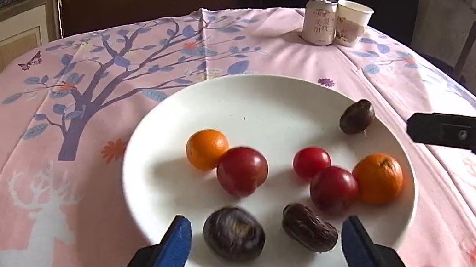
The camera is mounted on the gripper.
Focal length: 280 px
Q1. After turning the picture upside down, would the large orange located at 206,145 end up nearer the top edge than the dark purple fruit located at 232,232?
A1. no

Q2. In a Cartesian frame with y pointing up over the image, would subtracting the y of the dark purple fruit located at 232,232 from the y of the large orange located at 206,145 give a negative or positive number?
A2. positive

